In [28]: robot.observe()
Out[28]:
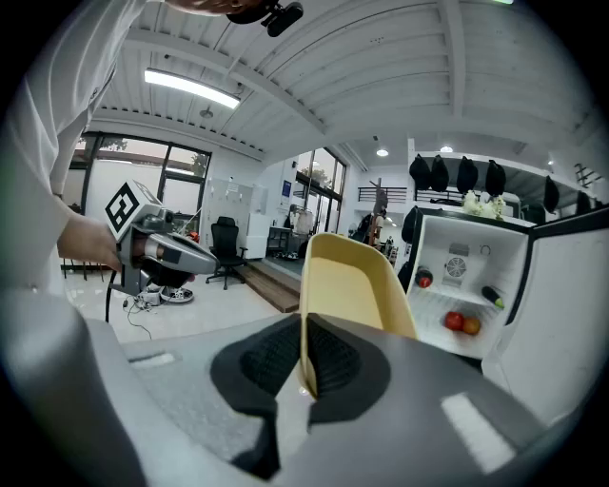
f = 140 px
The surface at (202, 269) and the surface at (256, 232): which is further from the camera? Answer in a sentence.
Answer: The surface at (256, 232) is the farther one.
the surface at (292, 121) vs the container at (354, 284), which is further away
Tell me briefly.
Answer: Farther: the surface at (292, 121)
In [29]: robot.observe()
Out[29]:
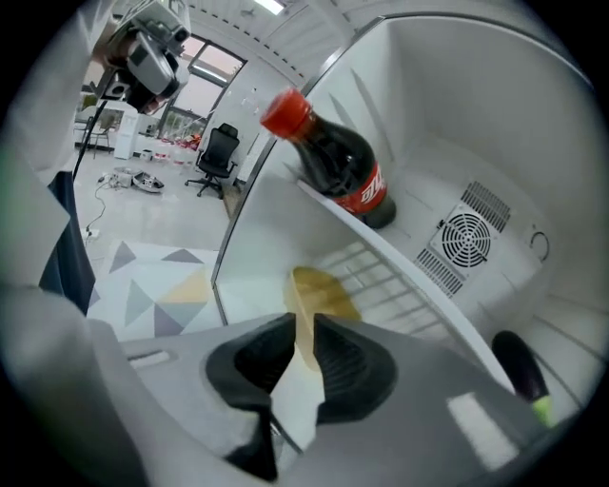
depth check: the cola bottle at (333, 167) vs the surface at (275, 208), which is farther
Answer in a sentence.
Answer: My answer is the surface at (275, 208).
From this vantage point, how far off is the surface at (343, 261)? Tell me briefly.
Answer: Close to 0.29 metres.
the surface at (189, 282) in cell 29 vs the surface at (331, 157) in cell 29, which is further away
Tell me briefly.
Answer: The surface at (189, 282) in cell 29, I'd say.
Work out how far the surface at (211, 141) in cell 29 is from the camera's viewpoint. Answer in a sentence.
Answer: It's about 1.79 metres away.
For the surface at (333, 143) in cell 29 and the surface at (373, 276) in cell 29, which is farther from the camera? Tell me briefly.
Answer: The surface at (373, 276) in cell 29, by depth.
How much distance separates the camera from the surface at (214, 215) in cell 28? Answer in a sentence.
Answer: It's roughly 2.51 metres from the lens.
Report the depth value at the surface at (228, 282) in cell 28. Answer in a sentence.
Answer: Its depth is about 2.35 metres.
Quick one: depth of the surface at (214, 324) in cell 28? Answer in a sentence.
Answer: I'd estimate 1.27 metres.
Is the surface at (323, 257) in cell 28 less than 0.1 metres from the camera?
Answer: nope
